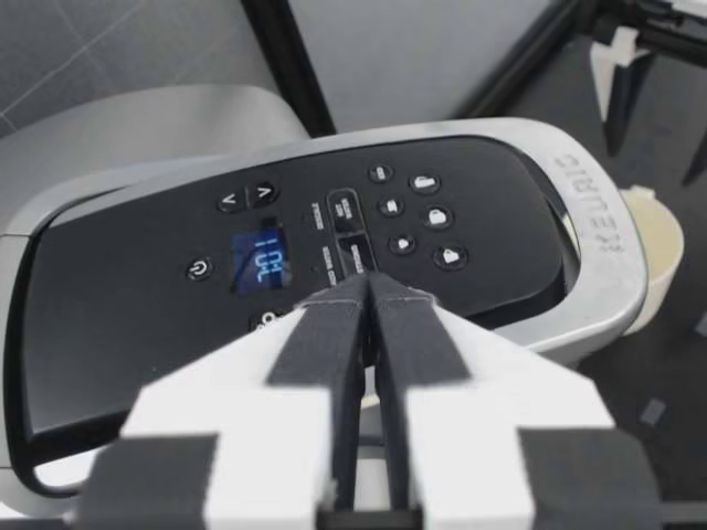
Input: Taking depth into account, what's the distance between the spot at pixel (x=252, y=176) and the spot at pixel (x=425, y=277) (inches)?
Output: 2.9 inches.
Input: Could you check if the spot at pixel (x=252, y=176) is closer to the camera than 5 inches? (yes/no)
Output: No.
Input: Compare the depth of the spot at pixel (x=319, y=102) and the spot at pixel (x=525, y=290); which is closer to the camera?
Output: The spot at pixel (x=525, y=290).
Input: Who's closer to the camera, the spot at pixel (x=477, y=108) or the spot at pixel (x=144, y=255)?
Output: The spot at pixel (x=144, y=255).
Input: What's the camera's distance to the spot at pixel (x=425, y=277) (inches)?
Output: 8.5 inches.
